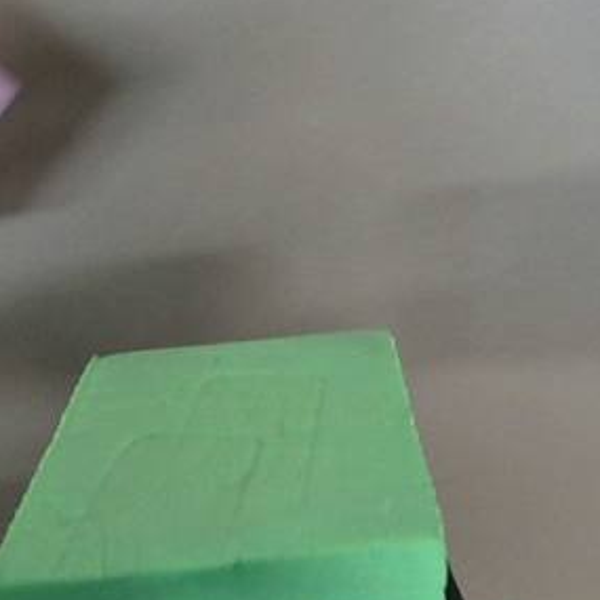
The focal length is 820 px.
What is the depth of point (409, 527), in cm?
10.6
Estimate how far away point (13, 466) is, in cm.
30.3
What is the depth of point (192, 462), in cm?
12.4
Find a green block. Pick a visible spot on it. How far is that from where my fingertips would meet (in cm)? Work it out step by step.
Where the fingertips would meet: at (252, 556), depth ≈ 16.4 cm
Green block: at (220, 571), depth ≈ 10.2 cm
Forward = object depth − fingertip depth = 10.2 − 16.4 = -6.2 cm
Right of the fingertips ≈ 0.0 cm
Down from the fingertips ≈ -2.1 cm
Total distance = √(forward² + right² + down²) = √((-6.2)² + 0.0² + (-2.1)²) = 6.5 cm
